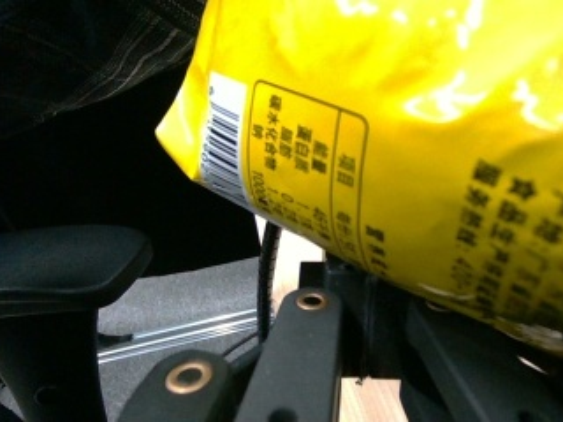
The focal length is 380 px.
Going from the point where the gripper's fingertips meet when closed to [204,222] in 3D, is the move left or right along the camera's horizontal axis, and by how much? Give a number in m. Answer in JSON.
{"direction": "left", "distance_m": 0.225}

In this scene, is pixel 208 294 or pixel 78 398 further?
pixel 208 294

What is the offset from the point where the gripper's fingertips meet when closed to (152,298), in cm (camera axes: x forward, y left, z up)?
(126.5, 46.5, -29.7)

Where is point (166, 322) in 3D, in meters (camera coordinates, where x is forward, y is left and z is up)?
(1.255, 0.363, -0.356)

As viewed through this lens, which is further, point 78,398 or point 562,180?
point 78,398

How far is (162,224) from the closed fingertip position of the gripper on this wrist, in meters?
0.99

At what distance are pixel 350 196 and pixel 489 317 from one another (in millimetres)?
31

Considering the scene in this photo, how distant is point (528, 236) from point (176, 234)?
42.04 inches

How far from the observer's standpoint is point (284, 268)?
1.057 feet

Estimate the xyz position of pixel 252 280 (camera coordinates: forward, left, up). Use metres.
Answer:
(1.365, 0.099, -0.245)

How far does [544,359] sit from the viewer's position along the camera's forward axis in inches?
2.36

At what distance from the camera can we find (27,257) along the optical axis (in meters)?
0.31

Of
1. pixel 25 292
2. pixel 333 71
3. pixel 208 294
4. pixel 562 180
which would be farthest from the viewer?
pixel 208 294

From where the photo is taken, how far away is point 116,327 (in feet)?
4.18

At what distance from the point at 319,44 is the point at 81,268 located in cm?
27.9

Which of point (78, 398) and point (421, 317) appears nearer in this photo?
point (421, 317)

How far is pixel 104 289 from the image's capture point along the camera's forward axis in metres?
0.28

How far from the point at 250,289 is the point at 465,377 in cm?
130.1

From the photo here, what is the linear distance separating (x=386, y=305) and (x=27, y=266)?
0.31m

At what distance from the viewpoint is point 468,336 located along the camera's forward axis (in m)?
0.06

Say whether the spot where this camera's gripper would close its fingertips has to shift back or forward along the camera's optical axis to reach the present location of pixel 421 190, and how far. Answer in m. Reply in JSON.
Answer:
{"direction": "back", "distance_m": 0.058}

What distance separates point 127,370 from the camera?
110.6 centimetres

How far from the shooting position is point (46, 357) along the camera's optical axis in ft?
1.10

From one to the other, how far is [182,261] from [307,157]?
1107 mm

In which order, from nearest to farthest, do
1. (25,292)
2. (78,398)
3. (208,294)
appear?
(25,292) < (78,398) < (208,294)

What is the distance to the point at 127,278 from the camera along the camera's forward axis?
292 mm

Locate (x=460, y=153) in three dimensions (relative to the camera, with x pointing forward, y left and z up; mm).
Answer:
(49, -24, 8)
